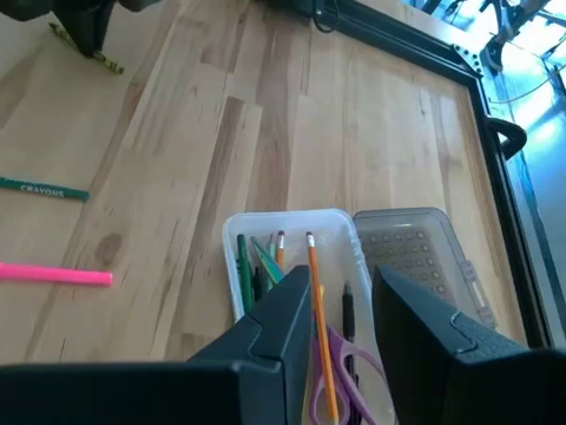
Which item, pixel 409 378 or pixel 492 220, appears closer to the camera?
pixel 409 378

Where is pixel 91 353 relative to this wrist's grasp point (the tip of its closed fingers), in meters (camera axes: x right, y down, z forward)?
(-0.159, 0.086, 0.182)

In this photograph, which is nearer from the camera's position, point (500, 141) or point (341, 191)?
point (341, 191)

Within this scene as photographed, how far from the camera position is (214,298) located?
1.118 feet

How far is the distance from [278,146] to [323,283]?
170 mm

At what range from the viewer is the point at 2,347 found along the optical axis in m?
0.274

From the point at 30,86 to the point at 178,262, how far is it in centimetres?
22.5

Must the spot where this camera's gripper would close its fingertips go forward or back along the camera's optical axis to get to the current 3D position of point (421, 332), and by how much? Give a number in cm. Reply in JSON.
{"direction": "back", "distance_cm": 4.2}

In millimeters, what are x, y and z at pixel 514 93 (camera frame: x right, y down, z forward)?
(1618, -828, 2565)

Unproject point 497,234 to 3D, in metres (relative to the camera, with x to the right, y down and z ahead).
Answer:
(0.295, 0.030, 0.509)

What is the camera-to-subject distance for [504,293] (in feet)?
1.519

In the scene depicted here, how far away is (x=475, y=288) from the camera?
41.6 cm

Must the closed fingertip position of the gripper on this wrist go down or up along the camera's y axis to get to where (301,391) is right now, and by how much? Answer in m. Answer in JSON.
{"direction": "down", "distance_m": 0.019}

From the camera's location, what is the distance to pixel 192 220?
369 mm

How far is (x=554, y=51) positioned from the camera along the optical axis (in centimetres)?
313.0

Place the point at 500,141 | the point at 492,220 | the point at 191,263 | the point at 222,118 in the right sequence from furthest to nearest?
1. the point at 500,141
2. the point at 492,220
3. the point at 222,118
4. the point at 191,263

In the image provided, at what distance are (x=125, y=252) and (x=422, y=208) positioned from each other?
33.3 cm

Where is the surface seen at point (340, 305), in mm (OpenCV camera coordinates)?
(57, 92, 376)

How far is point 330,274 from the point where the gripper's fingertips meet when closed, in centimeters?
28.6

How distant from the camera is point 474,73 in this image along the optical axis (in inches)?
26.12

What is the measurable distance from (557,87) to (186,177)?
3462 millimetres

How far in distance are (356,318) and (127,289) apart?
209mm

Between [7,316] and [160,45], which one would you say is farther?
[160,45]

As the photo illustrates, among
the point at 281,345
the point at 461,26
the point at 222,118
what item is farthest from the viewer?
the point at 461,26

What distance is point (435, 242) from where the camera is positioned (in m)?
0.455

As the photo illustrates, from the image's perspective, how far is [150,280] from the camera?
12.98 inches

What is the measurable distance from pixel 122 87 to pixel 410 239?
36.2cm
